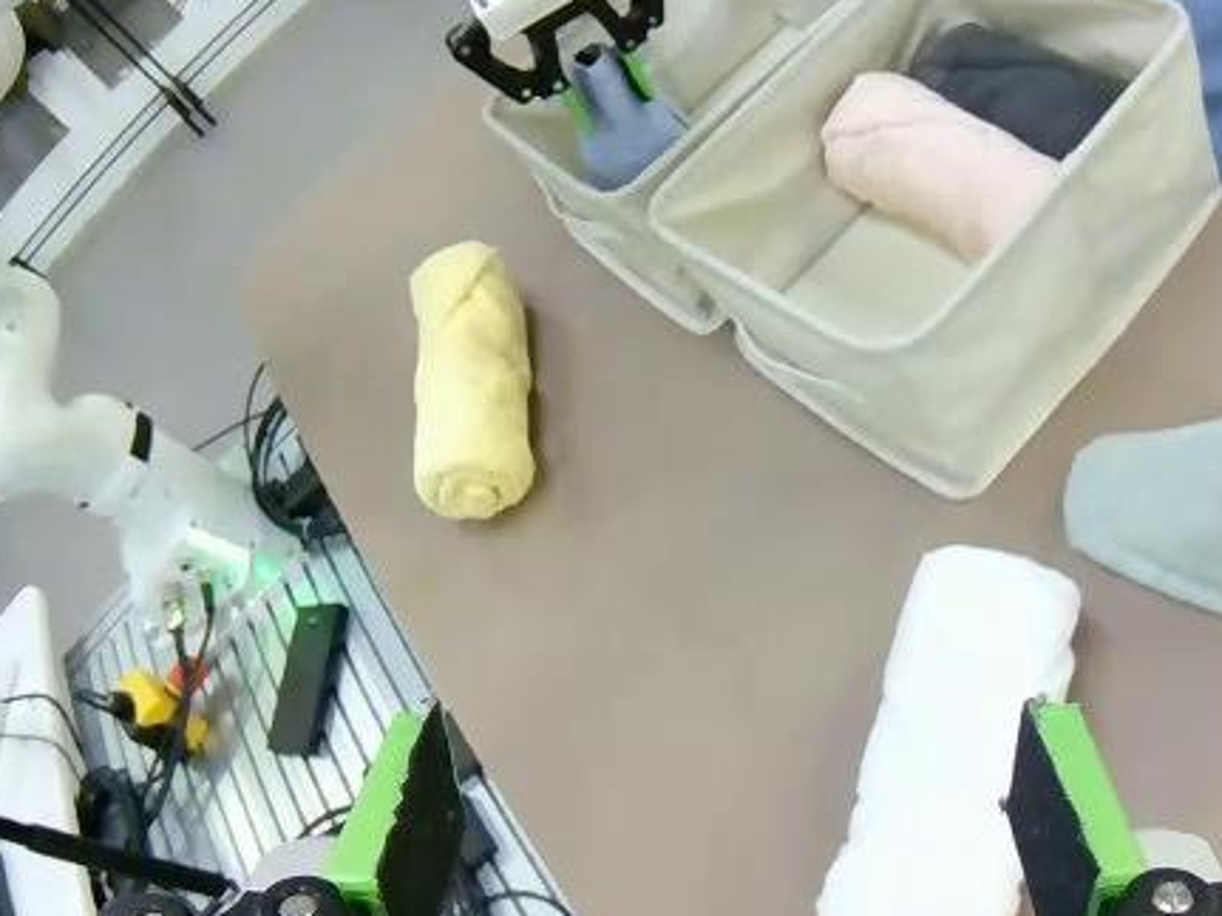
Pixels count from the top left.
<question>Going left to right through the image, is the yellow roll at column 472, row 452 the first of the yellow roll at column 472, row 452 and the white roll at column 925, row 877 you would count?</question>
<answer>Yes.</answer>
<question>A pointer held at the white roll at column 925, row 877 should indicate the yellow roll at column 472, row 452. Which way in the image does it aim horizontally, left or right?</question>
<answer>Left.</answer>
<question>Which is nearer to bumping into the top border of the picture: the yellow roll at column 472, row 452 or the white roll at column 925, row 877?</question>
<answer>The yellow roll.</answer>
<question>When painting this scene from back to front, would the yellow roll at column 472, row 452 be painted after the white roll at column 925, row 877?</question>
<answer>No.</answer>
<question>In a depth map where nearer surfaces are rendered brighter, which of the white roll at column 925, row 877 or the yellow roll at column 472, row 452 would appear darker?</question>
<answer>The yellow roll.</answer>
